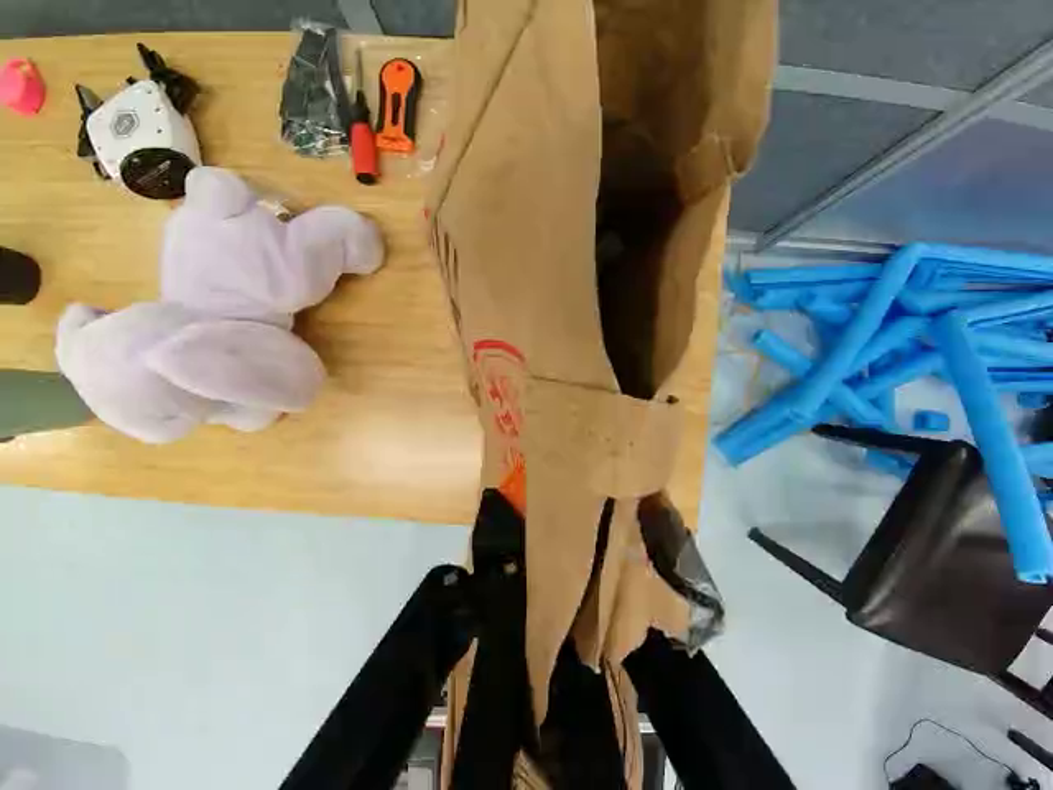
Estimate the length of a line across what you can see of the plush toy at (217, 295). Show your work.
Real span ≈ 25.0 cm
Edges: (146, 442), (262, 205)
Span in the image = √((262 − 146)² + (442 − 205)²) = 264 px
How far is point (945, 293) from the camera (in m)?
1.006
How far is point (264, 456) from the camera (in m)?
0.495
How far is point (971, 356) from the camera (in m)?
0.857
